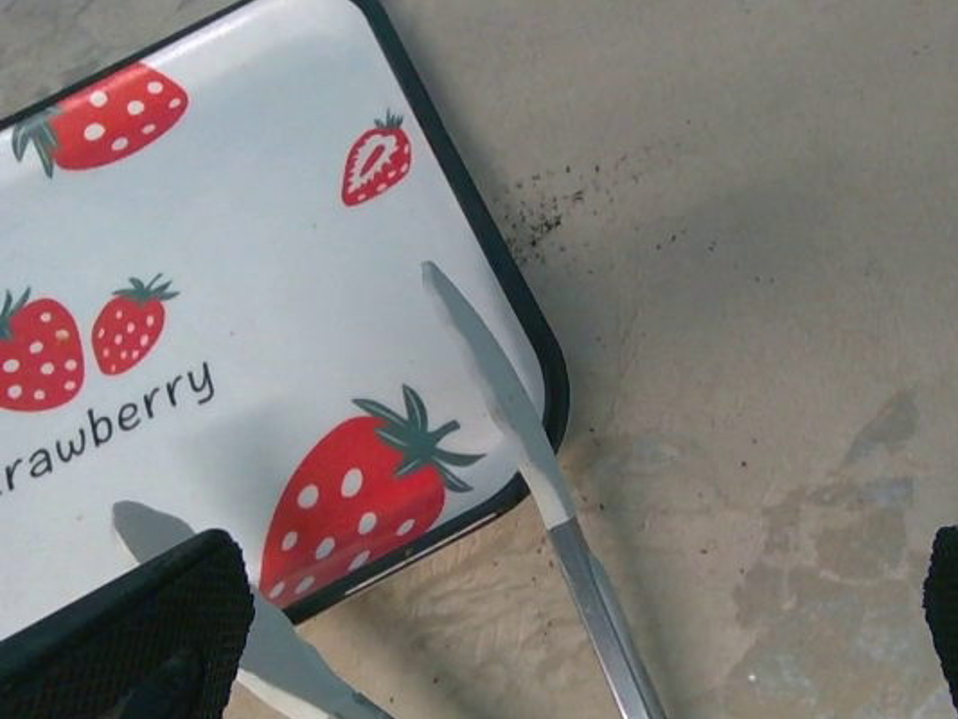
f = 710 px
The side of the gripper that the strawberry-print tray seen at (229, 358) is on is the left.
In this image, the depth of the strawberry-print tray is roughly 27.4 centimeters.
